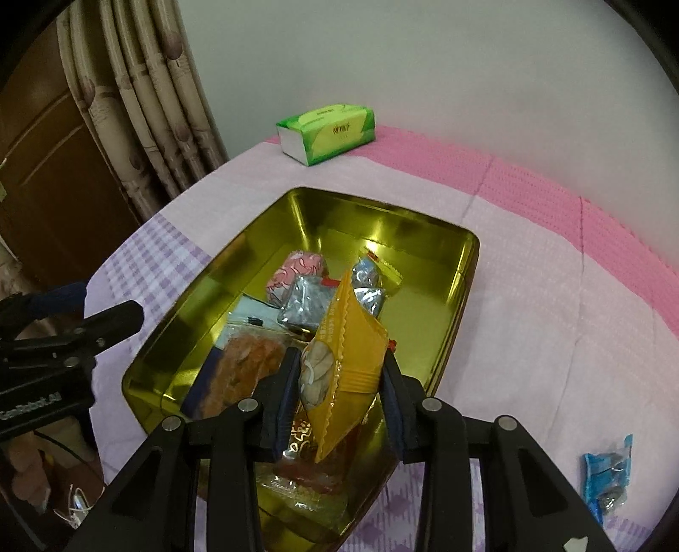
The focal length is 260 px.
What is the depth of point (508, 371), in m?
0.153
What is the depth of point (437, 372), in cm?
11.9
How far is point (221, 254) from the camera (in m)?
0.192
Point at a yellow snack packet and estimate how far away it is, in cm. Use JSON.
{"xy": [343, 359], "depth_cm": 8.7}
